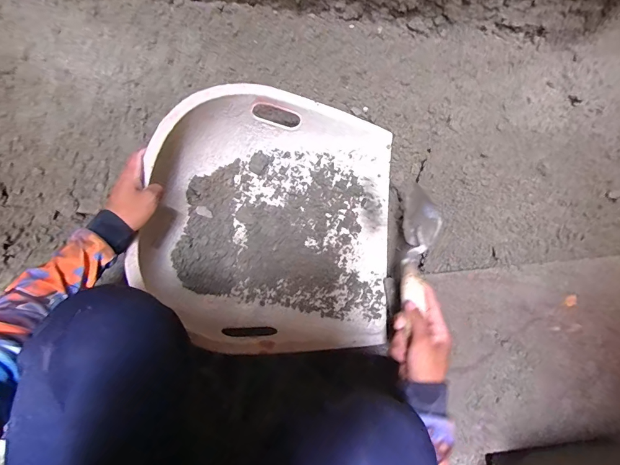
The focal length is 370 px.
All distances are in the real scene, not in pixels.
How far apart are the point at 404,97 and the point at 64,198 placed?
0.643 meters

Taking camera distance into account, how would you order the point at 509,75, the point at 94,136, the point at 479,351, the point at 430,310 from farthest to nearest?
the point at 509,75 > the point at 94,136 > the point at 479,351 > the point at 430,310

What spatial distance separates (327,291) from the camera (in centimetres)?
62.3

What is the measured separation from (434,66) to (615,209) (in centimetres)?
42.1

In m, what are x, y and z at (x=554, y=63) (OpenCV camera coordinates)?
(0.481, -0.332, 0.725)

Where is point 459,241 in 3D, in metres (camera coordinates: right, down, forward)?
(0.256, 0.015, 0.633)

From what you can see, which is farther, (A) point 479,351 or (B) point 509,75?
(B) point 509,75

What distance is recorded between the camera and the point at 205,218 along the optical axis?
63.8 cm

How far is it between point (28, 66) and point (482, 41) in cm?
84.6

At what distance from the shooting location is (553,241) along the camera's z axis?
639 millimetres

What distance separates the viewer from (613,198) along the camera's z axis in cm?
65.5

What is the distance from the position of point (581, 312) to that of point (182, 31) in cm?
85.6

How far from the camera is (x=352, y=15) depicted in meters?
0.751

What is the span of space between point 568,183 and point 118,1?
89.2 centimetres

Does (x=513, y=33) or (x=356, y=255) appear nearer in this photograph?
(x=356, y=255)

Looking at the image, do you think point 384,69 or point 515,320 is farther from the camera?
point 384,69

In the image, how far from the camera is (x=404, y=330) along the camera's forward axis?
488 millimetres

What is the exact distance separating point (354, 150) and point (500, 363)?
0.429m

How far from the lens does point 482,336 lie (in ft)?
1.914

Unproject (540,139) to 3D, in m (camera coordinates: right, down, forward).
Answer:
(0.427, -0.171, 0.682)

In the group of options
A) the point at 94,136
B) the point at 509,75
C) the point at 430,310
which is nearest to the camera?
the point at 430,310

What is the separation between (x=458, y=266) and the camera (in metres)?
0.623

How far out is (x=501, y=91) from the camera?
28.03 inches
